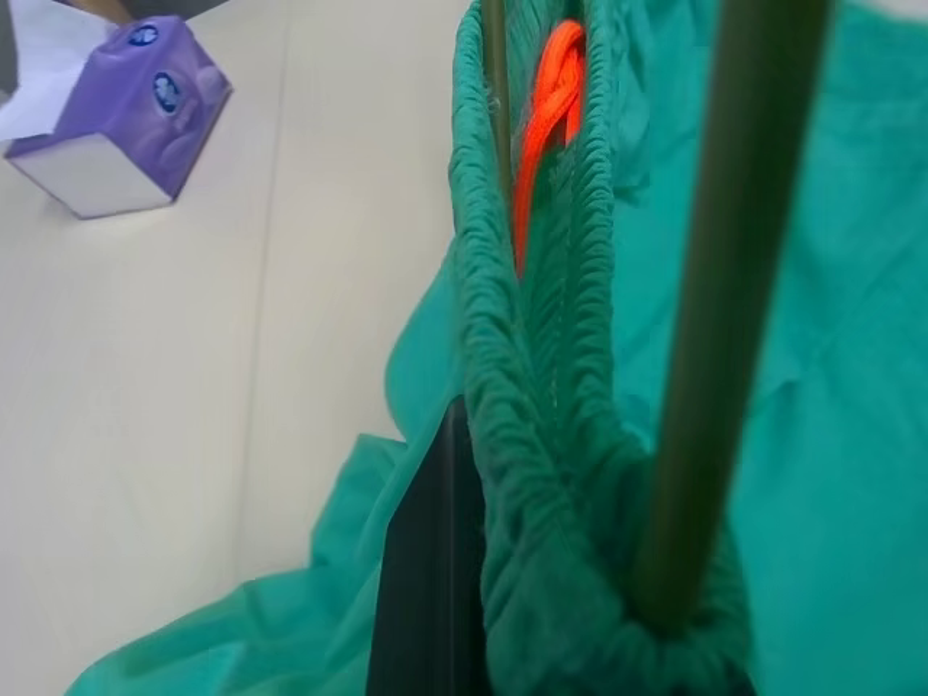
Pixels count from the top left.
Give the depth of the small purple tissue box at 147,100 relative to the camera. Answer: 37 cm
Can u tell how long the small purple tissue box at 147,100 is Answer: 15 cm
